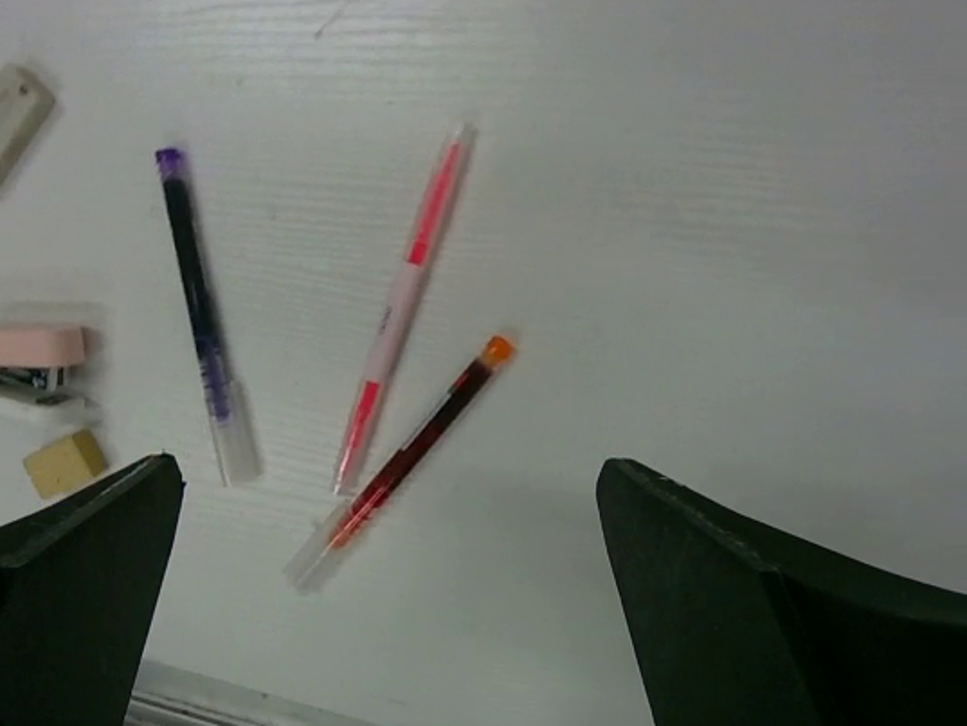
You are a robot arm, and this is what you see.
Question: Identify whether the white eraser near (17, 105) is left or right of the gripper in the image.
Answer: left

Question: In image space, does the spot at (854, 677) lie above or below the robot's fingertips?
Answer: below

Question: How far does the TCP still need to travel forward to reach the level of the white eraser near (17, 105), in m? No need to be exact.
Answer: 0.19 m

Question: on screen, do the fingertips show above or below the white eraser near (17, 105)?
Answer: below

